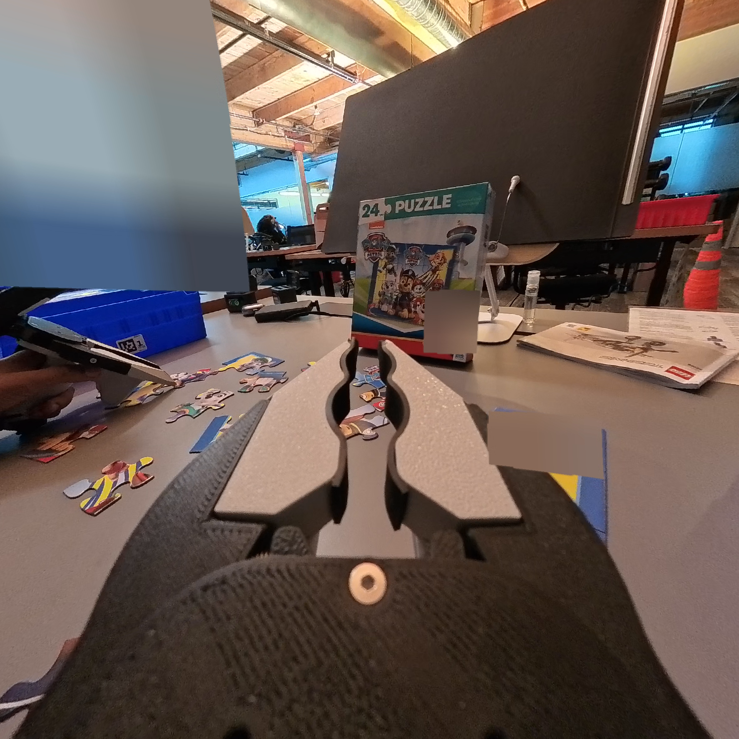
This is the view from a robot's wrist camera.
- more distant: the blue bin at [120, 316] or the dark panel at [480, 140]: blue bin
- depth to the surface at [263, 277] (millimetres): 3223
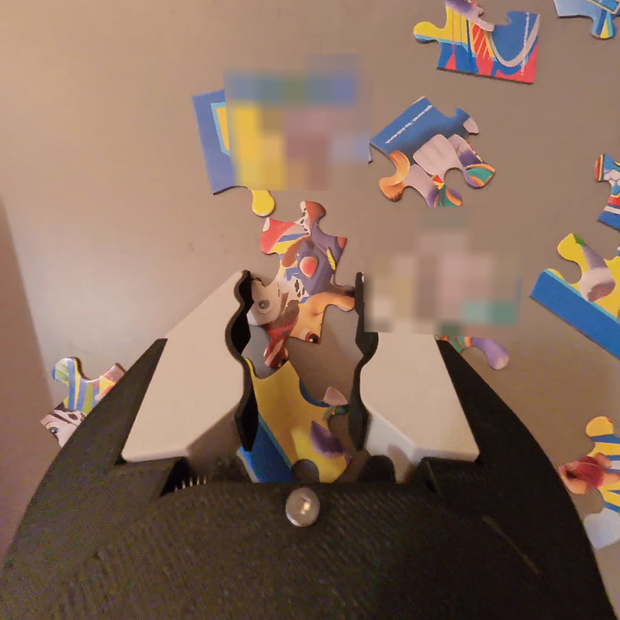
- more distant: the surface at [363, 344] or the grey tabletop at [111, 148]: grey tabletop at [111, 148]
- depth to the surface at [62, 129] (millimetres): 154
